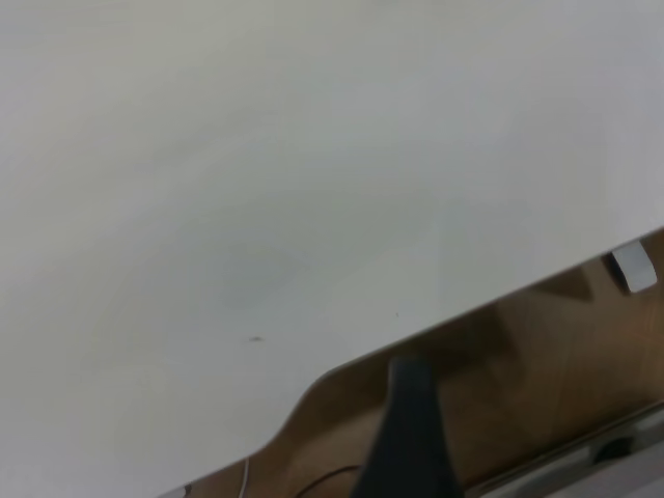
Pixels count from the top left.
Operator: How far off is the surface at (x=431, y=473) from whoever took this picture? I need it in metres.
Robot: About 0.086m from the camera.
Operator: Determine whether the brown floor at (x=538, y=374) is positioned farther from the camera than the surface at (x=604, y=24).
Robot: Yes
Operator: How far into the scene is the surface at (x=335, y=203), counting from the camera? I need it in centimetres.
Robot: Somewhere near 36.4cm.
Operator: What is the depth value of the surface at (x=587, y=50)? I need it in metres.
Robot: It's roughly 0.405m from the lens.
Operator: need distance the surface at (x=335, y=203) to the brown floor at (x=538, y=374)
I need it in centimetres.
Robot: About 80.9cm, straight-line.
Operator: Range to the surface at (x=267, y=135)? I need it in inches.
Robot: Its depth is about 14.8in.
